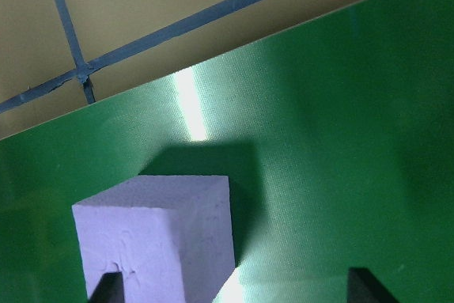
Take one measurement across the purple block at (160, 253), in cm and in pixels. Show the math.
Real size ≈ 8.4 cm
Edges: (81, 260), (233, 248)
Size in the image = sqrt((233 - 81)^2 + (260 - 248)^2) = 152 px
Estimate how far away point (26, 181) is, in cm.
27.5
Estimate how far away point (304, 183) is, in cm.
19.6
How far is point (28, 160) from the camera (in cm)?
27.0
